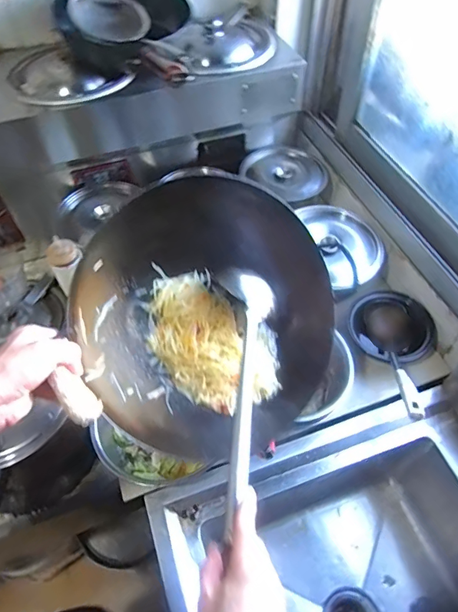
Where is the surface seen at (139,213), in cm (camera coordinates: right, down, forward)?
(-11.7, -12.1, 58.0)

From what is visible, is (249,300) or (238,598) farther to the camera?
(249,300)

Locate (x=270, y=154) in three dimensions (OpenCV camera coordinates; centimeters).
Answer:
(11.4, -41.0, 119.6)

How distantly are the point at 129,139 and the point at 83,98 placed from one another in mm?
119

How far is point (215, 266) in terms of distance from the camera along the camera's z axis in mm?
710

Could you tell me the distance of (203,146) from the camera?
3.682 feet

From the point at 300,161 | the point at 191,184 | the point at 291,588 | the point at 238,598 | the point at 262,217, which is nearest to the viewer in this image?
the point at 238,598

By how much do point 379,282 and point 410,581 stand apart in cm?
65.0

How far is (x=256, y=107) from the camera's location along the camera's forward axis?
94.5 cm

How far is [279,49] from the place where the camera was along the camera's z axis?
0.954 metres

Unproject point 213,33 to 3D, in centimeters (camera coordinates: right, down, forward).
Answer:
(-3.2, -56.5, 92.9)

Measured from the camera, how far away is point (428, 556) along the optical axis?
0.905 m

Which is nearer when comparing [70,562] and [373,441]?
[373,441]

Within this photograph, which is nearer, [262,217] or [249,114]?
[262,217]

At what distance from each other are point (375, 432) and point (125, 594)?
1.096 m

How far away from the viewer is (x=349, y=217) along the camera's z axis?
99.7cm

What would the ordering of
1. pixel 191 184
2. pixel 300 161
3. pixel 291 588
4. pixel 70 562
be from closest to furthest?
pixel 191 184 → pixel 291 588 → pixel 300 161 → pixel 70 562

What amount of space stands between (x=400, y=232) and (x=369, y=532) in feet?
2.223

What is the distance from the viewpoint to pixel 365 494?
3.163 feet

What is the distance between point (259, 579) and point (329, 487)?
0.541 m

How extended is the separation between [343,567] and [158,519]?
0.455 m

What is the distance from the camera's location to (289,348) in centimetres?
71.3

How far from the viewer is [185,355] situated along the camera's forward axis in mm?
656
